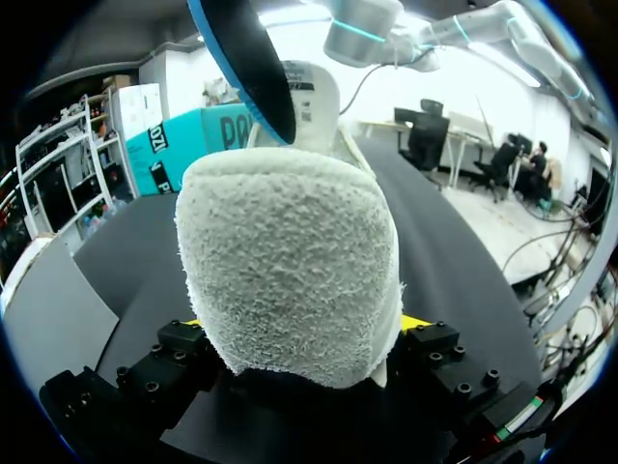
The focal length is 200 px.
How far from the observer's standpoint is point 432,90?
2062mm

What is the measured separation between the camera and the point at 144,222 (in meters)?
0.268

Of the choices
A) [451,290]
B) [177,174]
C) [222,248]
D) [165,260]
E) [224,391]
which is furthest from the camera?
[177,174]

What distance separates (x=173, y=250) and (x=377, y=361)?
23.4 cm

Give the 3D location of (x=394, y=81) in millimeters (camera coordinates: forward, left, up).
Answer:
(2113, -1205, 2248)

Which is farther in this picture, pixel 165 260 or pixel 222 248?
pixel 165 260

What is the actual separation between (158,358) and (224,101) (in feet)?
12.064

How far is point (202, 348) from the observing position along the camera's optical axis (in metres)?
0.069

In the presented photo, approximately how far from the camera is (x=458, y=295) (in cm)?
13.4

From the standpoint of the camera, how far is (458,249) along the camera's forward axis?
0.592 ft

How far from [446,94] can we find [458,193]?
5.418ft

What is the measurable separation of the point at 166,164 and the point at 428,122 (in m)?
2.221

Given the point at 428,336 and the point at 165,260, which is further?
the point at 165,260

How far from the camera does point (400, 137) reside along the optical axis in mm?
2128

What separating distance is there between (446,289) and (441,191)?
103.30 inches

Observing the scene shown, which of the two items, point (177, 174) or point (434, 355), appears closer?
point (434, 355)

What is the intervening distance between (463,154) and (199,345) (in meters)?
3.741

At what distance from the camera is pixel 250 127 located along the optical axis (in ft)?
1.397

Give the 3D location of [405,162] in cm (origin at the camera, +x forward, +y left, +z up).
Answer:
(46.1, -24.3, 19.3)

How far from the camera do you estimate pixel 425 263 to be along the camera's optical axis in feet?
0.555

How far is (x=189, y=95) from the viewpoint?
2.381 meters

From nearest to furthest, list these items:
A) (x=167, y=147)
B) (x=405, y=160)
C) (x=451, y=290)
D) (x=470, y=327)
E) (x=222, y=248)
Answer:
(x=222, y=248)
(x=470, y=327)
(x=451, y=290)
(x=167, y=147)
(x=405, y=160)

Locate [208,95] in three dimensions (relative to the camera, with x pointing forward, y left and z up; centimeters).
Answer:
(252.4, 175.0, 243.4)
